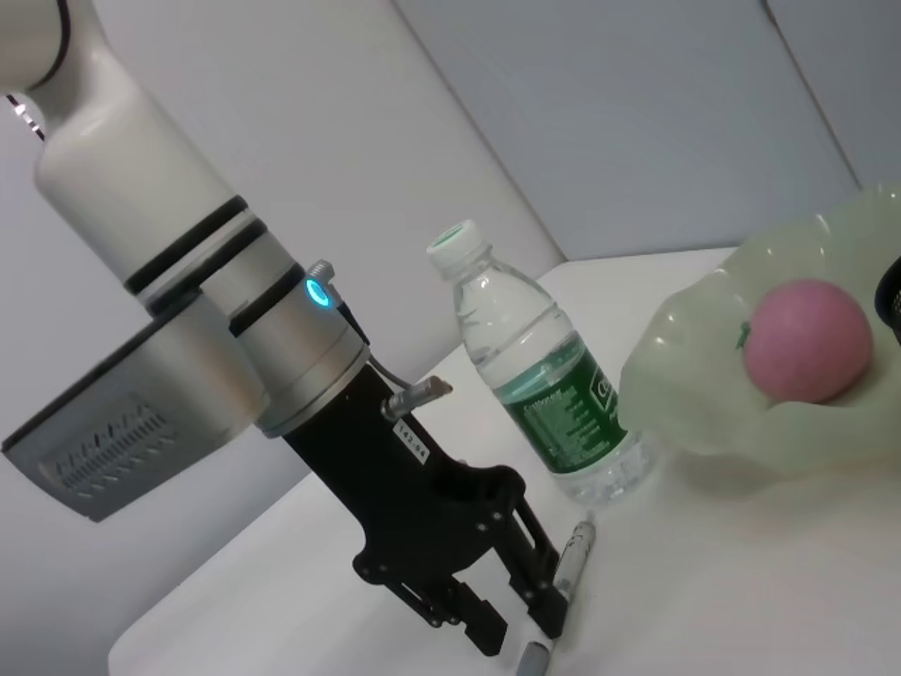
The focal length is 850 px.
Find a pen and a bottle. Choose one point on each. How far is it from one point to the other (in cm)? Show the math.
Pen: pixel (569, 556), depth ≈ 45.5 cm
Bottle: pixel (542, 373), depth ≈ 46.6 cm
Offset across the image ≈ 9.8 cm
Depth offset = 46.6 − 45.5 = 1.1 cm
Distance = √(offset across the image² + depth offset²) = √(9.8² + 1.1²) = 9.9 cm
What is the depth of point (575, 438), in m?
0.474
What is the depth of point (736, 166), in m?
0.640
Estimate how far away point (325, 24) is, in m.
0.846
